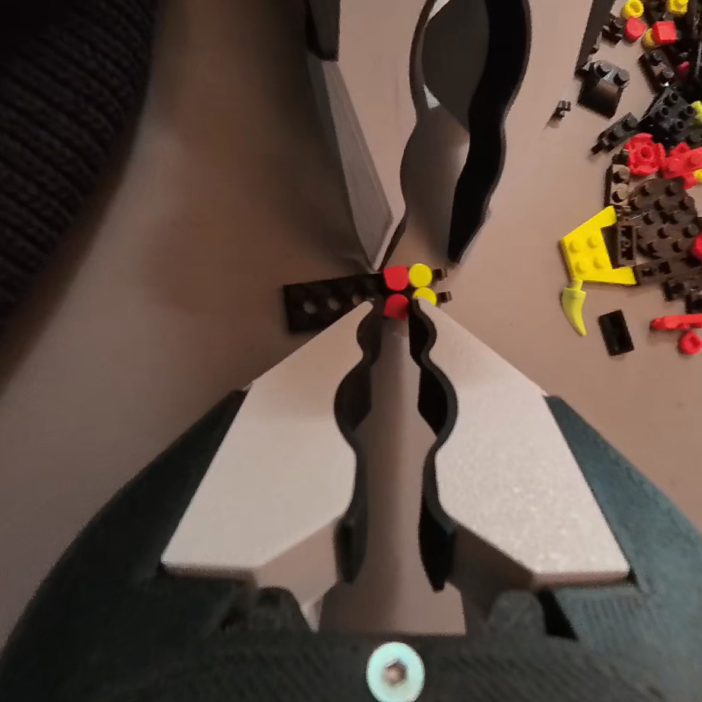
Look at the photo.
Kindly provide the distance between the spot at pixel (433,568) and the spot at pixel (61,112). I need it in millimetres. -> 142mm
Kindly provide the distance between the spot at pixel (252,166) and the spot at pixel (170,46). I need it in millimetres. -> 47mm
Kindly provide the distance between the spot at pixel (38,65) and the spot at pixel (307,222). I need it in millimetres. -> 78mm
